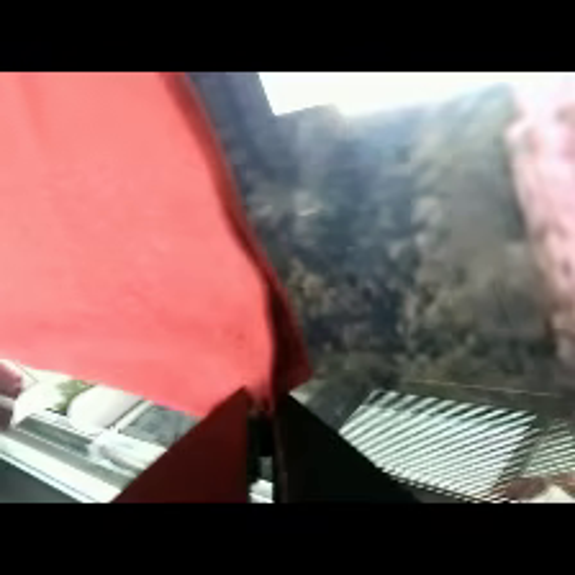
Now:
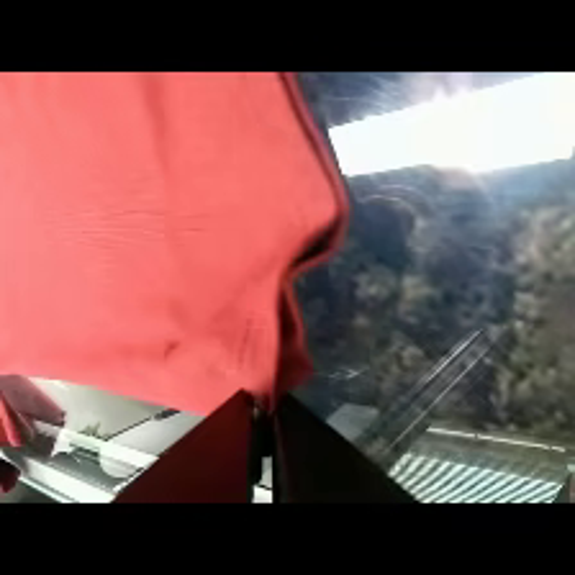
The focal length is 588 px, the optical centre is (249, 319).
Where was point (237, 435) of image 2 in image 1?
on the gripper
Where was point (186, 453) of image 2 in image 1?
on the gripper
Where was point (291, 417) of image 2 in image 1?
on the gripper
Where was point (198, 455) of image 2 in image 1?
on the gripper
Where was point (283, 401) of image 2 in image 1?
on the gripper
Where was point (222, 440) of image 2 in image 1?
on the gripper
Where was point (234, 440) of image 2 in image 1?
on the gripper
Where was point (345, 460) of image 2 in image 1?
on the gripper
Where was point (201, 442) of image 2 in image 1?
on the gripper
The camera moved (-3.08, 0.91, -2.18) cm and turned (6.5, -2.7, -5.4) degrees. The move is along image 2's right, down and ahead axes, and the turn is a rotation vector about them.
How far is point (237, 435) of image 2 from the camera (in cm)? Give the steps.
Match in image 1: it moves with the camera, so can't triangulate
Estimated depth ≈ 12.7 cm
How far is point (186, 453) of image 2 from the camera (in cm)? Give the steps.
Match in image 1: it moves with the camera, so can't triangulate
Estimated depth ≈ 11.7 cm
